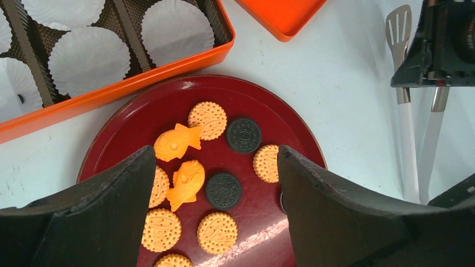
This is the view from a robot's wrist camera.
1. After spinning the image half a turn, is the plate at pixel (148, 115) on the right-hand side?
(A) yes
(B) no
A
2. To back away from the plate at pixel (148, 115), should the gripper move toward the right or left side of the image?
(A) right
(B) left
A
